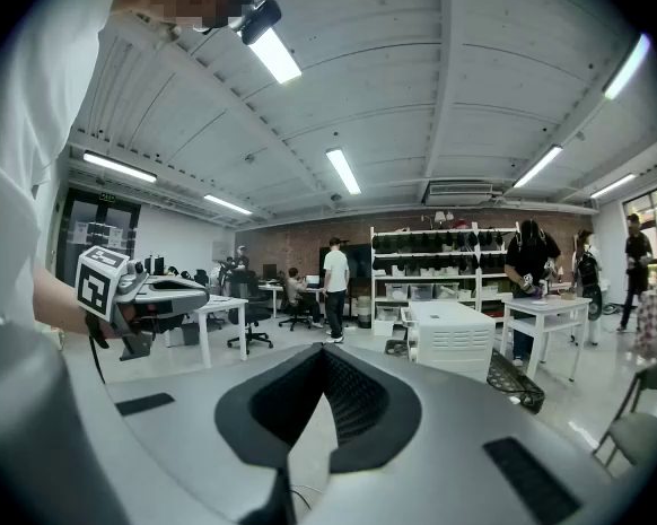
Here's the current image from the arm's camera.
Report the depth value at the spot at pixel (339, 288).
Answer:
291 centimetres
How much farther from the camera is the spot at pixel (327, 185) than the spot at pixel (292, 152)?
Answer:
112 centimetres
What's the range from the camera to the spot at pixel (287, 225)?
Answer:
503 centimetres
How far does the spot at pixel (392, 256) sit from the spot at pixel (339, 288)?
Answer:
134 centimetres
In terms of depth, which comes first from the camera: the spot at pixel (320, 117) or the spot at pixel (219, 323)?
Answer:
the spot at pixel (320, 117)
Work out how far the spot at pixel (392, 256) is from the camera's viewpoint.
Answer:
338 centimetres
